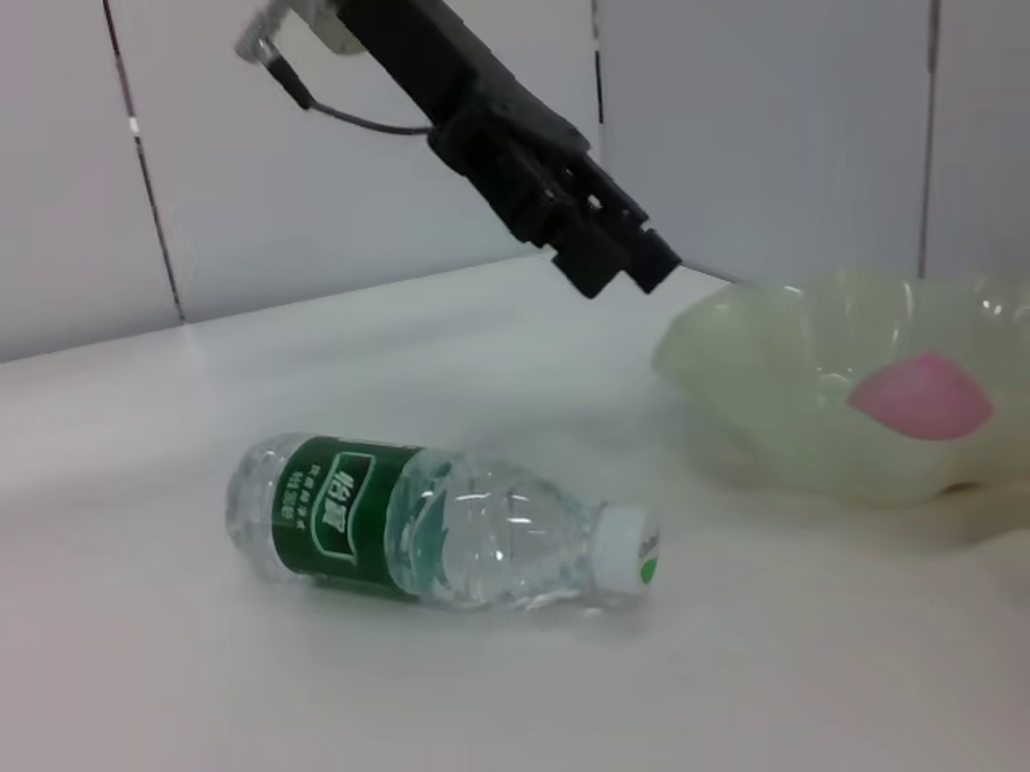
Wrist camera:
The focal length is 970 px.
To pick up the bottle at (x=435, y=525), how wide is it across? 59 mm
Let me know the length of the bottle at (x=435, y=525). 180 mm
